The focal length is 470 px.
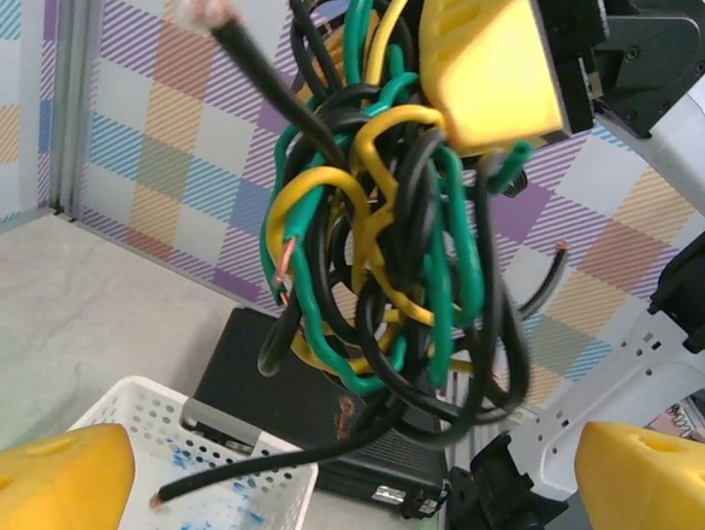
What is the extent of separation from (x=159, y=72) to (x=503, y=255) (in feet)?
1.94

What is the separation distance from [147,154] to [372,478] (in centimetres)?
61.0

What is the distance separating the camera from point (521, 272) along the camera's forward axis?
0.72 m

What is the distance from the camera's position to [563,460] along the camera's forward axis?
0.43 meters

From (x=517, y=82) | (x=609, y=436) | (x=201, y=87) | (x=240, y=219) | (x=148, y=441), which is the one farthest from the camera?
(x=240, y=219)

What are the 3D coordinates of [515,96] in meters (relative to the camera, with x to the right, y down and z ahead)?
(0.036, -0.037, 0.104)

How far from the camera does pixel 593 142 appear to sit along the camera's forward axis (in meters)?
0.63

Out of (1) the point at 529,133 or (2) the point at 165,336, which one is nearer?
(1) the point at 529,133

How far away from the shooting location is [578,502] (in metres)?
0.65

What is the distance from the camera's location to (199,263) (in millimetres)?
838

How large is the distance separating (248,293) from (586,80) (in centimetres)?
74.1

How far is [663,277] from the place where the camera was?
40.2 cm

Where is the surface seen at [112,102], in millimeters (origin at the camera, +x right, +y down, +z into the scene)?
(-382, -258, 747)

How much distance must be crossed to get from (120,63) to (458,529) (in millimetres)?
788

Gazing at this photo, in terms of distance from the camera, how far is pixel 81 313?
1.996 ft

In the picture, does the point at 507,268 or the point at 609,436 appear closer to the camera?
the point at 609,436

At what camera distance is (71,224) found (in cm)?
75.9

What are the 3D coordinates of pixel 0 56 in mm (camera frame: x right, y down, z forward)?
(-460, -273, 613)

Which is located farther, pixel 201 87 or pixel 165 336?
pixel 201 87

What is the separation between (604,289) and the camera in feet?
2.32

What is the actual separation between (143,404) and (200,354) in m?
0.17

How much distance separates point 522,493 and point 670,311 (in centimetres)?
21.2

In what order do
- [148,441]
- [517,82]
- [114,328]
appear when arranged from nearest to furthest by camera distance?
[517,82] → [148,441] → [114,328]
